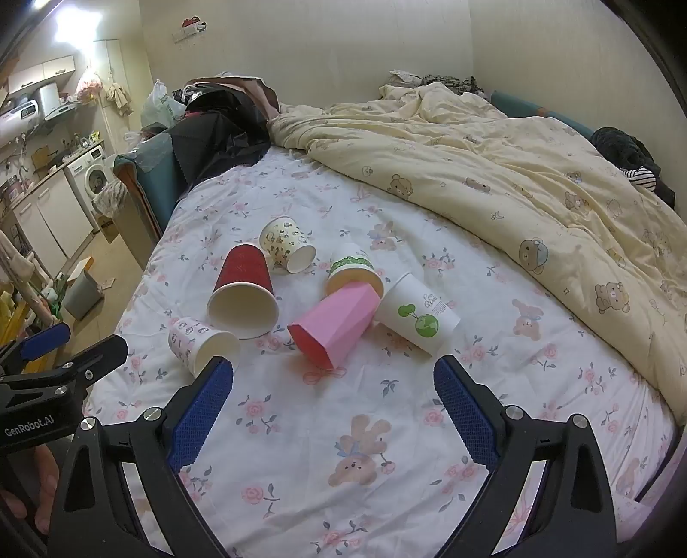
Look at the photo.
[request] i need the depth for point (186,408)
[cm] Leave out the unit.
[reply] 7.1
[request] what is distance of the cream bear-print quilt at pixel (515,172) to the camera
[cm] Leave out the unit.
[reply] 47.3
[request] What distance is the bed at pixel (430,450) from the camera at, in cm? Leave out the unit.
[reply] 20.4
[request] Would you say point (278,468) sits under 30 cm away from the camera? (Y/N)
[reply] Y.
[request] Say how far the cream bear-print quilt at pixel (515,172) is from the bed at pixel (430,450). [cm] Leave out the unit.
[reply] 60.6
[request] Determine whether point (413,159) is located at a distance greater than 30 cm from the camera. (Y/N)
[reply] Y.
